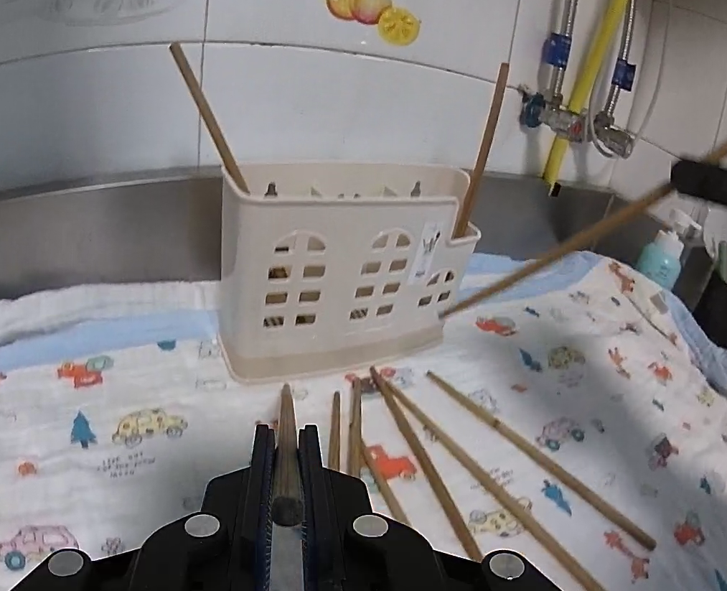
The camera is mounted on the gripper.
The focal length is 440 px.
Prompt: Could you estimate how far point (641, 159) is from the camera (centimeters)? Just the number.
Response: 60.5

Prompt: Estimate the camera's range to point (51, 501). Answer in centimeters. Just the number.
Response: 18.6

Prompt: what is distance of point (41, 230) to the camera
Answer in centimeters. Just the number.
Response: 27.4

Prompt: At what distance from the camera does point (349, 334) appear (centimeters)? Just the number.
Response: 32.2

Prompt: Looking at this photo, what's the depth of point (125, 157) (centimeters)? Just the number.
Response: 31.0

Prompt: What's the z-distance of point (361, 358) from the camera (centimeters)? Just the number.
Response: 34.3

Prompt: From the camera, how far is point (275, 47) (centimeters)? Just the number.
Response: 32.1

